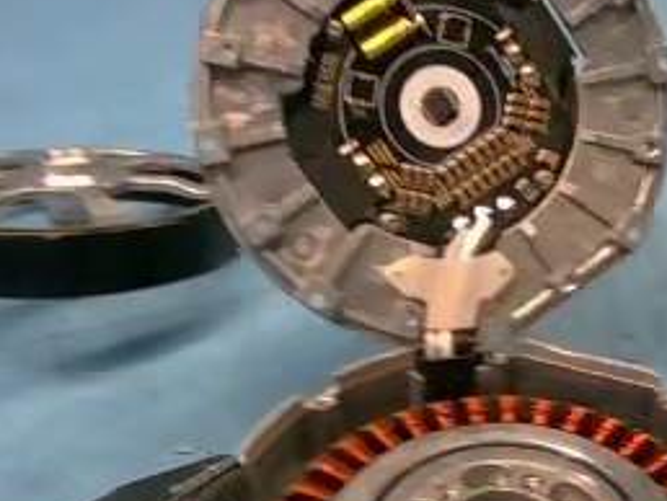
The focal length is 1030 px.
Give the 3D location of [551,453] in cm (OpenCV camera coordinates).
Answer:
(3.6, 3.4, 16.5)

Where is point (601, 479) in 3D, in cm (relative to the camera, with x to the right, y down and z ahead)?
(4.3, 3.7, 15.9)

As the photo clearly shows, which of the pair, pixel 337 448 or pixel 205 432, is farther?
pixel 205 432

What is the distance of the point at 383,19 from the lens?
192 millimetres

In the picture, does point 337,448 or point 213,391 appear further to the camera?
point 213,391

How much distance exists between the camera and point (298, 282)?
0.18m

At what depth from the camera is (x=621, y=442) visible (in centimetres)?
17.0

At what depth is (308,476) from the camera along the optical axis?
0.559ft

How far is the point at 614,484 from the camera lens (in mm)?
158

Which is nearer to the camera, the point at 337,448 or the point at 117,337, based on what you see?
the point at 337,448

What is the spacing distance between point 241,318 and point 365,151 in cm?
7.6

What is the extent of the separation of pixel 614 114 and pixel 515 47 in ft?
0.08

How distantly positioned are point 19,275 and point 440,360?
0.330 ft

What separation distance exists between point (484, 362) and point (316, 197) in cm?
4.3

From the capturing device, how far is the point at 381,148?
0.631 ft

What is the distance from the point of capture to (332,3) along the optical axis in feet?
0.62

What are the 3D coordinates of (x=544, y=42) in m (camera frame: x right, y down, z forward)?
(0.041, -0.040, 0.198)

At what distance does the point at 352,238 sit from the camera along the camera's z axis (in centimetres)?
18.5

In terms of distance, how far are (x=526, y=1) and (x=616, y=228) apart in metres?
0.05

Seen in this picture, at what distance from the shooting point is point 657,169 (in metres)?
0.20
